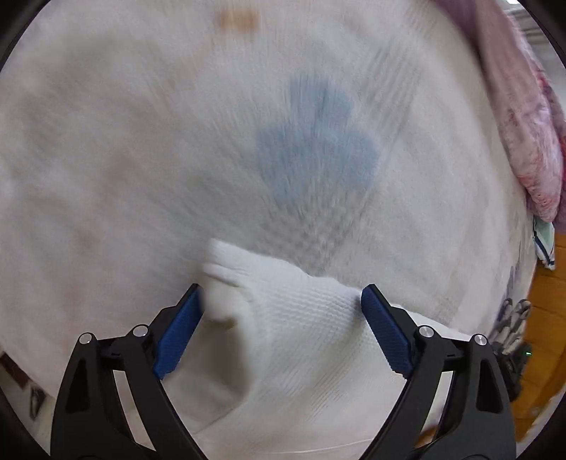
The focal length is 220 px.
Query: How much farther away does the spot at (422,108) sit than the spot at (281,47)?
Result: ~3.3 centimeters
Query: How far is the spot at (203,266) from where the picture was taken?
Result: ~10.6 centimeters
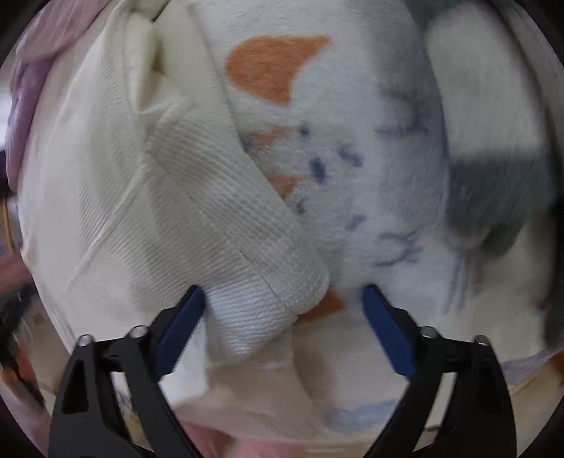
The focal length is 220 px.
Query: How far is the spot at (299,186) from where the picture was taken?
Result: ~10.7 centimeters
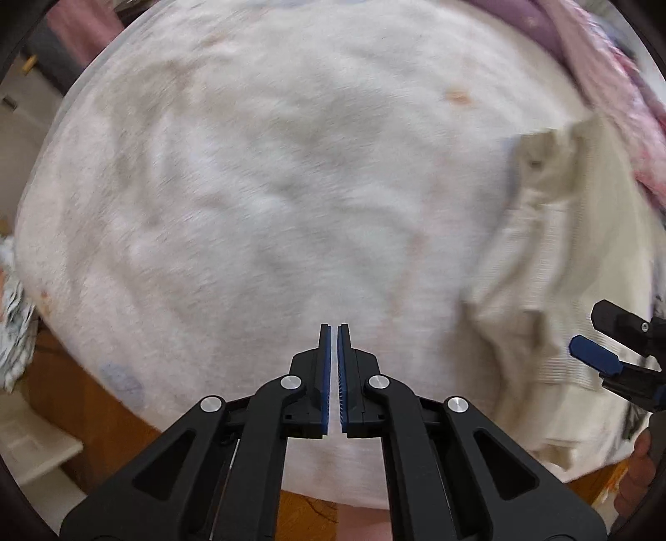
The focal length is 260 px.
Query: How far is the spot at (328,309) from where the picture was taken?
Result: ~19.9 centimeters
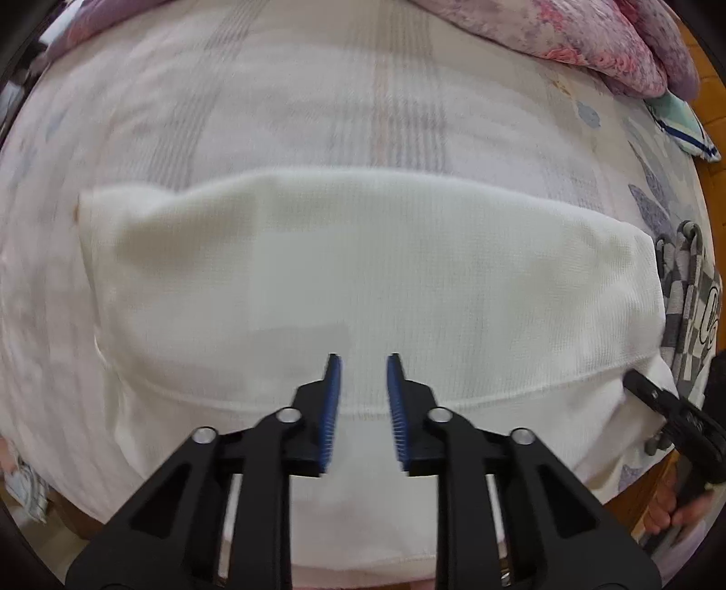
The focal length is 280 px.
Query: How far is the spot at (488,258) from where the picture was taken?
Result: ~18.7 centimeters
